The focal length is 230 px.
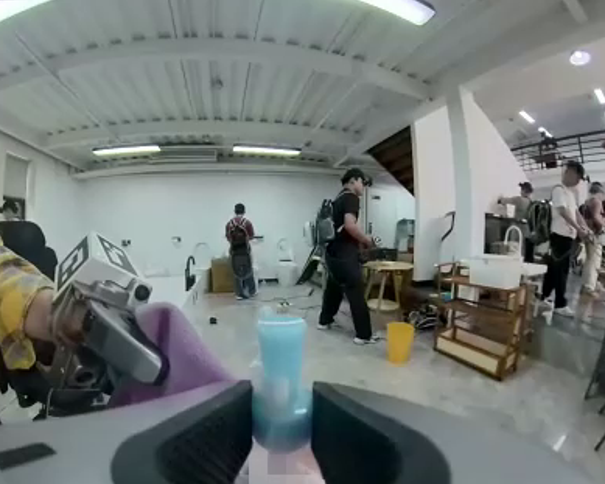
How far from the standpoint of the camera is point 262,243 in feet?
16.257

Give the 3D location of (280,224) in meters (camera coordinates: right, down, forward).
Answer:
(-0.465, -0.373, 5.053)

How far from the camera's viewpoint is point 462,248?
7.199 ft

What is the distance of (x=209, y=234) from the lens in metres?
4.669

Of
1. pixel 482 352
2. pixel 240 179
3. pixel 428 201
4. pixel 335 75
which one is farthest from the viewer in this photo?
pixel 240 179

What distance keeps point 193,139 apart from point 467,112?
4.222 metres

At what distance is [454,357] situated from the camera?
163.8 cm

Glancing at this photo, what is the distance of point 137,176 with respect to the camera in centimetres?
419.4

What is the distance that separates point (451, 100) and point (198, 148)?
4013 millimetres

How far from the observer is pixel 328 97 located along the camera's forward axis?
117.93 inches

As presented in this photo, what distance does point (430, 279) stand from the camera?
311.2cm

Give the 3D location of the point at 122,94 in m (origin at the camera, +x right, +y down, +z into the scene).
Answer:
(-2.222, -1.957, 2.276)

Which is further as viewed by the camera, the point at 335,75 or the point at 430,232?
the point at 430,232

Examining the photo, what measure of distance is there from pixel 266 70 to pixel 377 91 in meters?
1.410

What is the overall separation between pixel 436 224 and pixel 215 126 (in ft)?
11.772

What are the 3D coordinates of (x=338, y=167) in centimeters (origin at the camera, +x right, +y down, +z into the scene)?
(79.4, -164.8, 512.2)

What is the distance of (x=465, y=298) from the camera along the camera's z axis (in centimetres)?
209.2

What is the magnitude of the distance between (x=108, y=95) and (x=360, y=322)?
4.011 m

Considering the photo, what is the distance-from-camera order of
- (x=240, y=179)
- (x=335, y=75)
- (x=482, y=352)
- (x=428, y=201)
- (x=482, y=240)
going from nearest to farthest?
1. (x=482, y=352)
2. (x=482, y=240)
3. (x=335, y=75)
4. (x=428, y=201)
5. (x=240, y=179)

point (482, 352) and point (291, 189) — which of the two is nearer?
point (482, 352)

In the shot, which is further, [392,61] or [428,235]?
[428,235]

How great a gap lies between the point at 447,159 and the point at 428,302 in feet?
6.846

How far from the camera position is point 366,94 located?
9.464 ft
